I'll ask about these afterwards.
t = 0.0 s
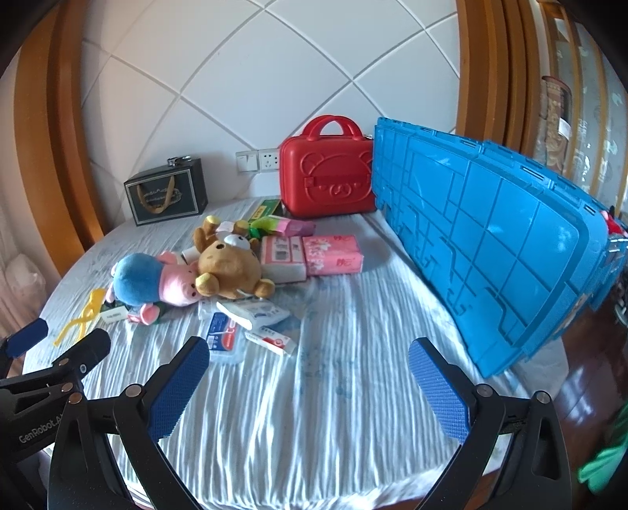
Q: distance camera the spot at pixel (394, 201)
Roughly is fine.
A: 485 mm
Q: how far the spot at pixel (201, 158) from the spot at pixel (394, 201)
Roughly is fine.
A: 668 mm
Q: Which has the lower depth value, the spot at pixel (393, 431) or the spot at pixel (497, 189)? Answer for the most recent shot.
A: the spot at pixel (497, 189)
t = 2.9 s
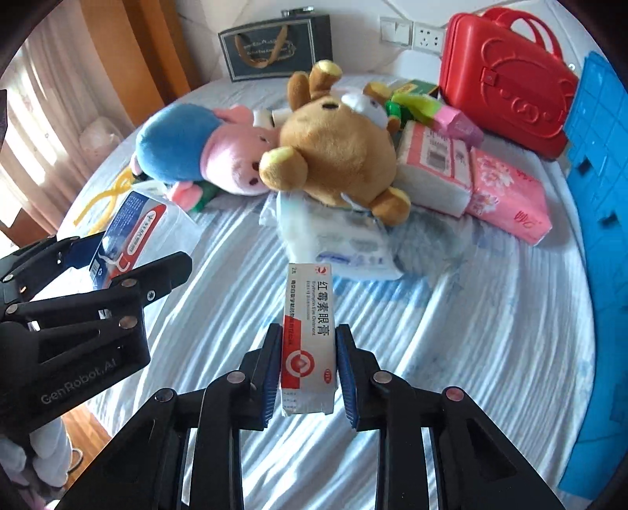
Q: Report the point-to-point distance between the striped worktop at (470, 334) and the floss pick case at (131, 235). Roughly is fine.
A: 267 mm
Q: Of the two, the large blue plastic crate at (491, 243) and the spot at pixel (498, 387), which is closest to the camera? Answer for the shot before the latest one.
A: the large blue plastic crate at (491, 243)
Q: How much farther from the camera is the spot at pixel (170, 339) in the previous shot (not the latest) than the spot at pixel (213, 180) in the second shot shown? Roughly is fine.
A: 149 mm
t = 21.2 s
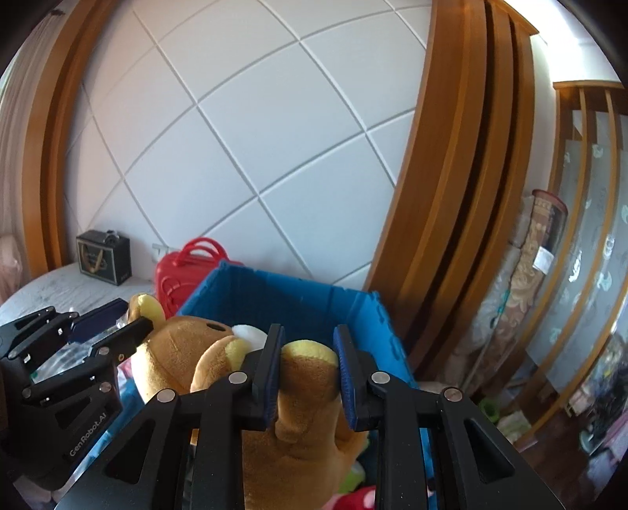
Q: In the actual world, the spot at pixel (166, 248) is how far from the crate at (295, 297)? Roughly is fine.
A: 601 mm
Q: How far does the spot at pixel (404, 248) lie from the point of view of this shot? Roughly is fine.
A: 736 mm
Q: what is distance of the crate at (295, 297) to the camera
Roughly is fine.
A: 610 mm
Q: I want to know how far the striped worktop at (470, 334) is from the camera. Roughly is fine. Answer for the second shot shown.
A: 177 mm
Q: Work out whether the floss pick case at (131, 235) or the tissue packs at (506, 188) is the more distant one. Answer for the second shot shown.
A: the tissue packs
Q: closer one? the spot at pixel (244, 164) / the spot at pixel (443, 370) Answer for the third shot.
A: the spot at pixel (244, 164)
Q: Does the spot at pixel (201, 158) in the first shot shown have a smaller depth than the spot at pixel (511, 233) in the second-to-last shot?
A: no
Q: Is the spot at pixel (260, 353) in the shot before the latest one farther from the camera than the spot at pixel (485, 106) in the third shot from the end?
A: no
